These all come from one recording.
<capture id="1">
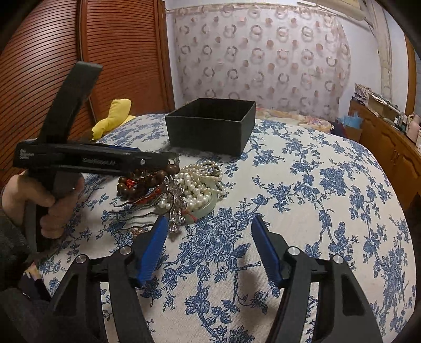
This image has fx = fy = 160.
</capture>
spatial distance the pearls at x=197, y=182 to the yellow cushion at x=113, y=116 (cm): 62.0
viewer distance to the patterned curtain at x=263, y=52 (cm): 144.9
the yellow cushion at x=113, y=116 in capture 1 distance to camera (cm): 57.4
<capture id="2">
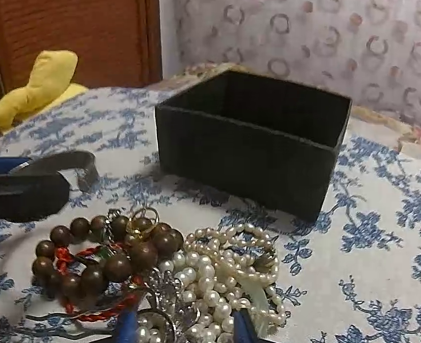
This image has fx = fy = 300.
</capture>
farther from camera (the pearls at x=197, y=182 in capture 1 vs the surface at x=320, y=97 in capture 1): surface at x=320, y=97 in capture 1
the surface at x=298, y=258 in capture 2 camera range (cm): 17.3
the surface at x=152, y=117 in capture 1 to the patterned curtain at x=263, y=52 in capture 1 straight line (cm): 185.6
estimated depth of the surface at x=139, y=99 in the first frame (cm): 100.1
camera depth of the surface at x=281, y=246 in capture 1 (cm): 7.8
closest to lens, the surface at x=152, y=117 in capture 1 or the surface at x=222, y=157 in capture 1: surface at x=222, y=157 in capture 1
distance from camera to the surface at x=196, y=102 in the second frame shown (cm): 26.5
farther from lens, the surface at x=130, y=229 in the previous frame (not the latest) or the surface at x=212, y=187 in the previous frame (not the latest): surface at x=212, y=187 in the previous frame (not the latest)
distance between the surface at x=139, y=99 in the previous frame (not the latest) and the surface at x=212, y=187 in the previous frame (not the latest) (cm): 112.3
